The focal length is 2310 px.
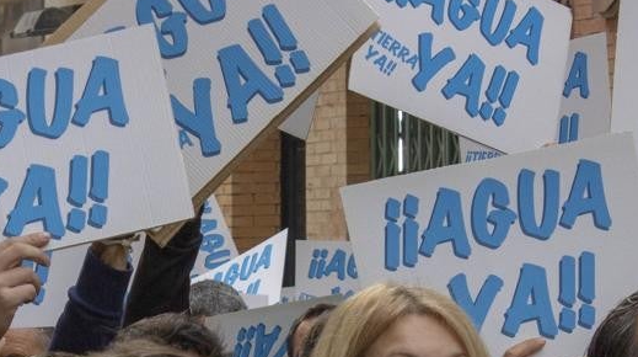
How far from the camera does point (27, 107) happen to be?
5.41 meters

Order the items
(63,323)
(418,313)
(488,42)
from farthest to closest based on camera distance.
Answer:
(488,42) → (63,323) → (418,313)

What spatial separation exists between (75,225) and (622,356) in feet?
4.25

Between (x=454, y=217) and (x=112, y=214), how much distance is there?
37.3 inches

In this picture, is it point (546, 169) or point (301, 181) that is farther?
point (301, 181)

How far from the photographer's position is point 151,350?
135 inches

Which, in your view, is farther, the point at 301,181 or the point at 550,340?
the point at 301,181

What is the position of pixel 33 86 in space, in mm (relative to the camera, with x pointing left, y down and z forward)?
(671, -216, 5421)

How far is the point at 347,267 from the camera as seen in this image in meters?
8.74

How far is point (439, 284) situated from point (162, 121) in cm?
83

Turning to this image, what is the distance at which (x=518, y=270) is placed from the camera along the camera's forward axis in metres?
5.58

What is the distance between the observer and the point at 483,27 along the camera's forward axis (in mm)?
6843

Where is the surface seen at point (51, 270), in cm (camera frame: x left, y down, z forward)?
(79, 27, 680)

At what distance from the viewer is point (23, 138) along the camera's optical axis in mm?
5404

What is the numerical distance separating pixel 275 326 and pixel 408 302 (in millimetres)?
2297

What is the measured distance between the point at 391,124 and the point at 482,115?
8.36m

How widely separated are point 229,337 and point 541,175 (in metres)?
1.19

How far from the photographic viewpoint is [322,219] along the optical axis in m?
15.7

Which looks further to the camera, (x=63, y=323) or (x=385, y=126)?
(x=385, y=126)

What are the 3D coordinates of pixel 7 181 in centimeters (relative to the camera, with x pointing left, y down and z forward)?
(72, 1, 535)

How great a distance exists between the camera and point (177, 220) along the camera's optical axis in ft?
17.0

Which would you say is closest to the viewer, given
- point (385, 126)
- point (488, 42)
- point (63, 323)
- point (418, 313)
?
point (418, 313)

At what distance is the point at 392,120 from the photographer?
15.1m
